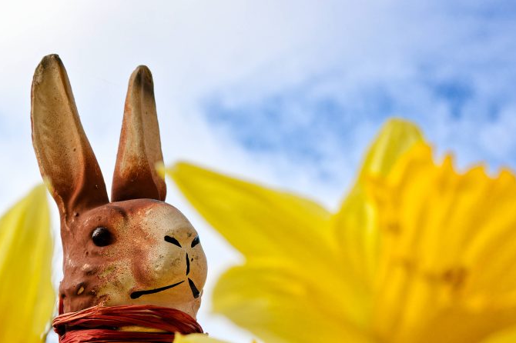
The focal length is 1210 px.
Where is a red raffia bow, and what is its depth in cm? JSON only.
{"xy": [118, 320], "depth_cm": 60.6}
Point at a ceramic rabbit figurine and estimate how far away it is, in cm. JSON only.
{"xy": [115, 249], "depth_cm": 63.0}
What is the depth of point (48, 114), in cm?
63.1
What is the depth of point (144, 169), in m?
0.68
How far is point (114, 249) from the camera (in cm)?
63.0
